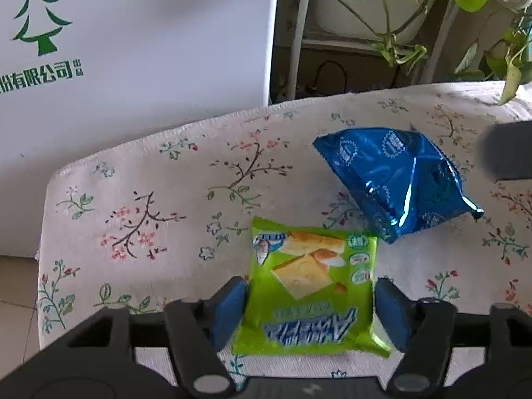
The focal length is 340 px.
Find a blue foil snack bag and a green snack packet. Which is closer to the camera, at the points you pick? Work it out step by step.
Blue foil snack bag: at (393, 184), depth: about 17.9 cm
Green snack packet: at (310, 289), depth: about 12.9 cm
Compare the depths: 12.9 < 17.9
Answer: green snack packet
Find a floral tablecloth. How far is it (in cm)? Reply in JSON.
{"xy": [156, 194], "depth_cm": 20.6}
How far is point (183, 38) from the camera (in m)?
0.213
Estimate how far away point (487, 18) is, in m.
0.381
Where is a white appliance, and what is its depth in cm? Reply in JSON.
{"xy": [110, 11], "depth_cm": 18.1}
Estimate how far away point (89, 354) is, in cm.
6.0
